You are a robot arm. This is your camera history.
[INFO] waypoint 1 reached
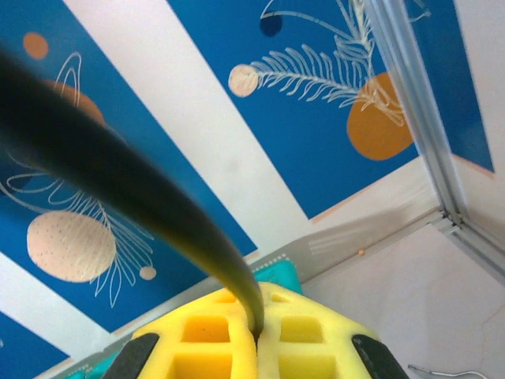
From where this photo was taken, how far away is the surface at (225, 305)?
7.7 cm
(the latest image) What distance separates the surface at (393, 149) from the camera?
59.6 cm
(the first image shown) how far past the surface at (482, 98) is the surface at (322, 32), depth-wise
8.0 cm
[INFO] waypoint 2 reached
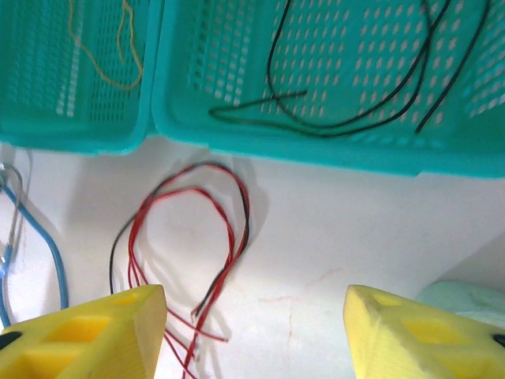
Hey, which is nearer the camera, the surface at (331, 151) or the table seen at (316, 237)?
the surface at (331, 151)
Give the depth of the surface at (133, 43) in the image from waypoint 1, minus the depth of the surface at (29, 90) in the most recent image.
7.8 cm
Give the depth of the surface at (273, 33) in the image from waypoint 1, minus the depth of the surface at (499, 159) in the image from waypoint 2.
32.9 cm
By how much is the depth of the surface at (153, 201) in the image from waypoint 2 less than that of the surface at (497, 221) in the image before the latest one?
16.2 cm
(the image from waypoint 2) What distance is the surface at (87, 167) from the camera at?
44.2 cm
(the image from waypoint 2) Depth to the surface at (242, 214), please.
33.2 cm
